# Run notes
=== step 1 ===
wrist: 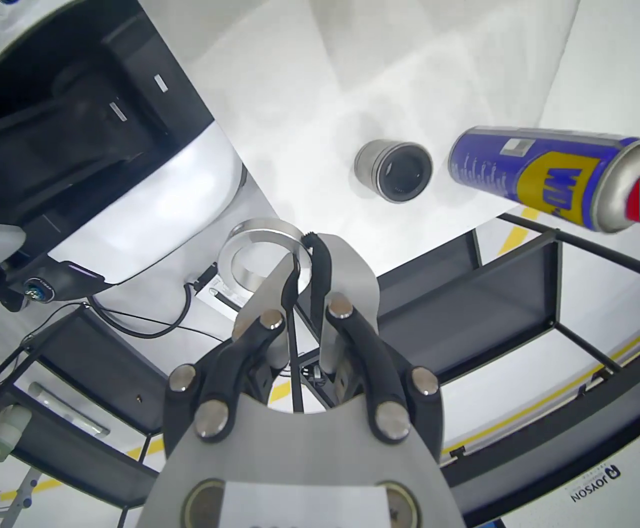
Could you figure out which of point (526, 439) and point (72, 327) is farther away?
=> point (72, 327)
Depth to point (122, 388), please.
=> approximately 108.0 cm
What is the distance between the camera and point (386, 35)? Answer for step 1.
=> approximately 20.8 cm
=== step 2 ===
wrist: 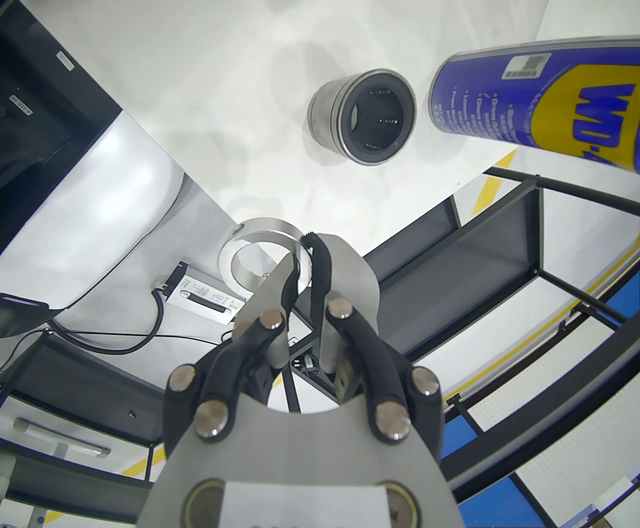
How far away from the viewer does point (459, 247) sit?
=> approximately 58.8 cm
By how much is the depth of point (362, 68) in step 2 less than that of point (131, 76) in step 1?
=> 28.8 cm
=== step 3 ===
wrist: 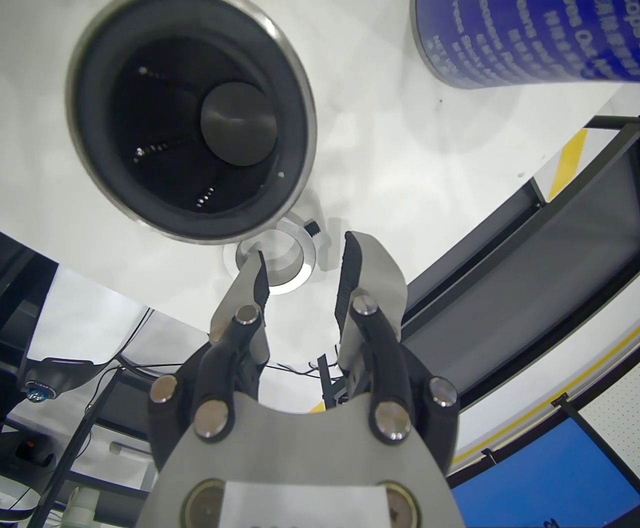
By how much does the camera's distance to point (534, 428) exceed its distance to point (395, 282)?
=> approximately 150.2 cm
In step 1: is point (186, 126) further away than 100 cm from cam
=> no
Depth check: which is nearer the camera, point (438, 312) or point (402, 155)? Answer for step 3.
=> point (402, 155)
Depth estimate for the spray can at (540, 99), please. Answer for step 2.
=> approximately 11.8 cm
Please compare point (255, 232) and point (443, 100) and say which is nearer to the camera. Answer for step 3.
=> point (255, 232)
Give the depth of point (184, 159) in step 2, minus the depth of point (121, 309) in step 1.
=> -77.0 cm
